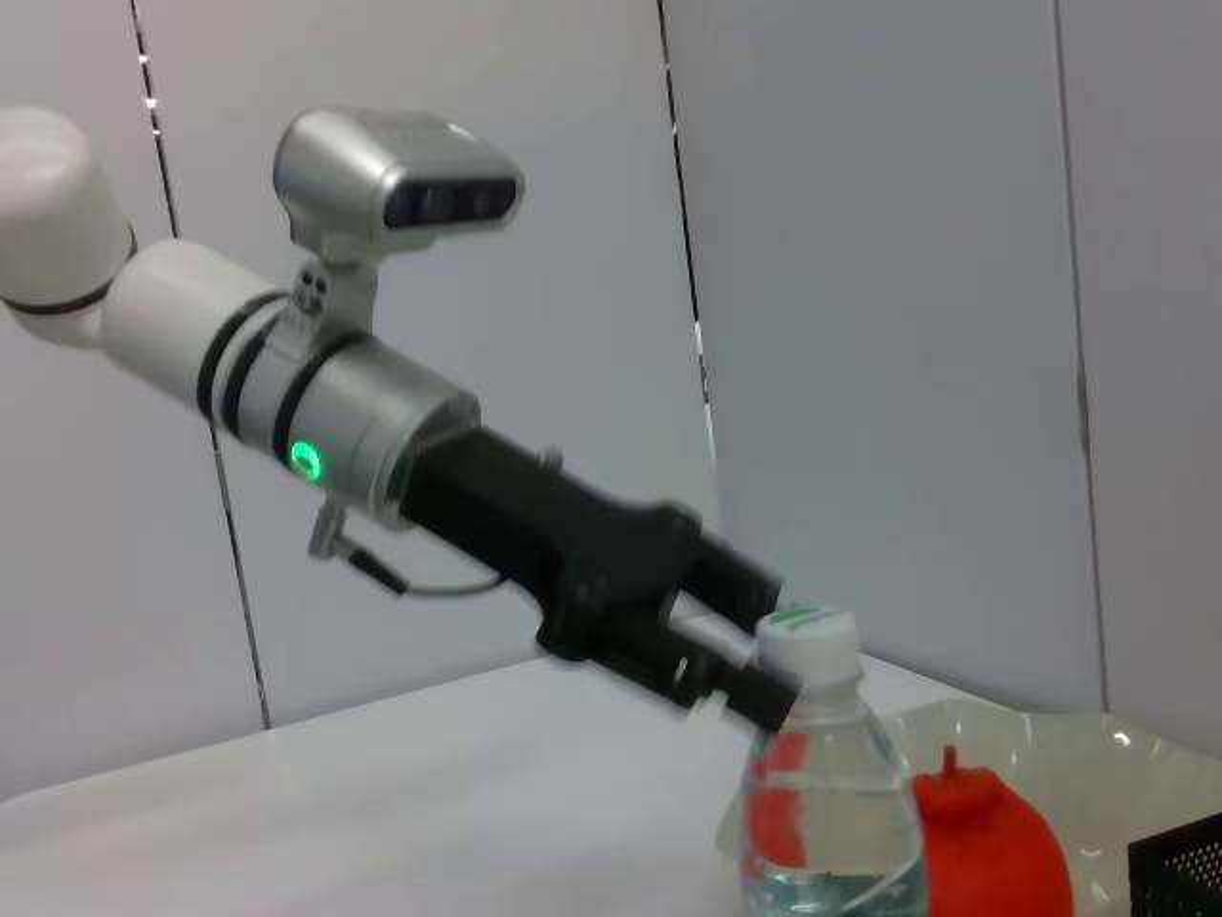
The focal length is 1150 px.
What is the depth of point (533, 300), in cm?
93.4
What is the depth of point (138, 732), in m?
0.846
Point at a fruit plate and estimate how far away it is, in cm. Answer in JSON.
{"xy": [1110, 784], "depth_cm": 54.7}
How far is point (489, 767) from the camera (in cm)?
74.2
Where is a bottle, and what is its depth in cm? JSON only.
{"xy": [829, 810], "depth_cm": 35.9}
